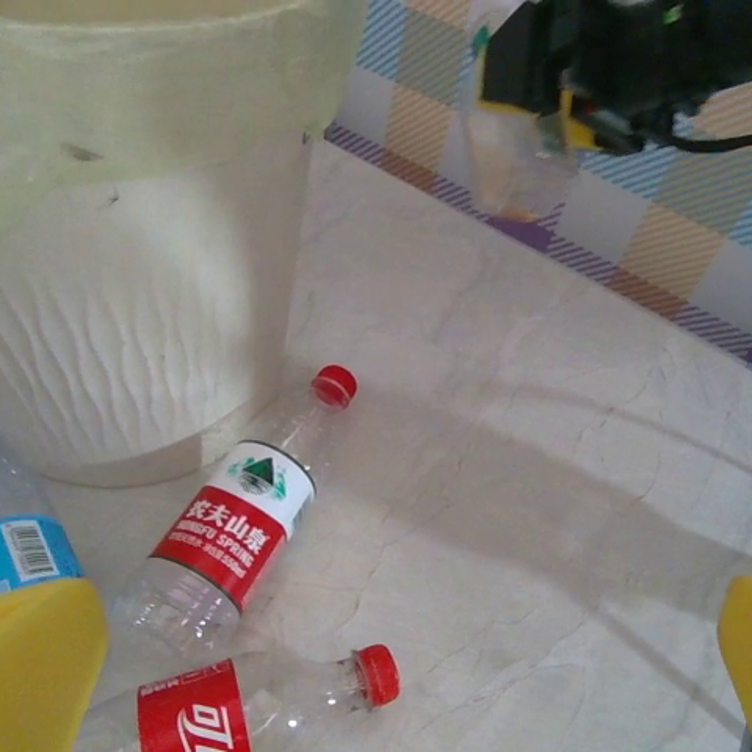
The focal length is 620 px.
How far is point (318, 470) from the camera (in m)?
0.443
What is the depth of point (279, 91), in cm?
27.2
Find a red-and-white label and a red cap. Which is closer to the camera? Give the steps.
Red-and-white label: pixel (190, 712), depth ≈ 28.1 cm
Red cap: pixel (378, 669), depth ≈ 32.4 cm
Compare the depths: 28.1 < 32.4
Closer to the camera: red-and-white label
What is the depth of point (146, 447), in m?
0.390
